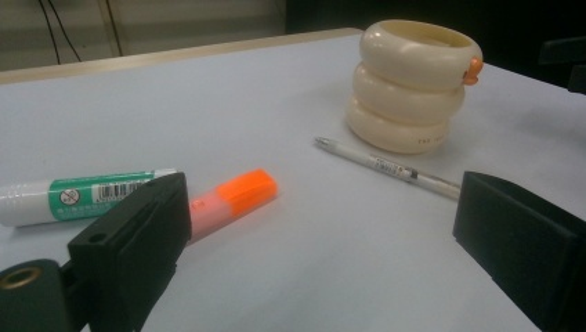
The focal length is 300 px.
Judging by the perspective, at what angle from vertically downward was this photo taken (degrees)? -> About 51°.
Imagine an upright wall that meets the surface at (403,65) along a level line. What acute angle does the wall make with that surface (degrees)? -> About 6°.
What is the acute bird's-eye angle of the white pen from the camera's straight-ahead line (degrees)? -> About 67°.
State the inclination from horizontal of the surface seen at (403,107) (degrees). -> About 85°.
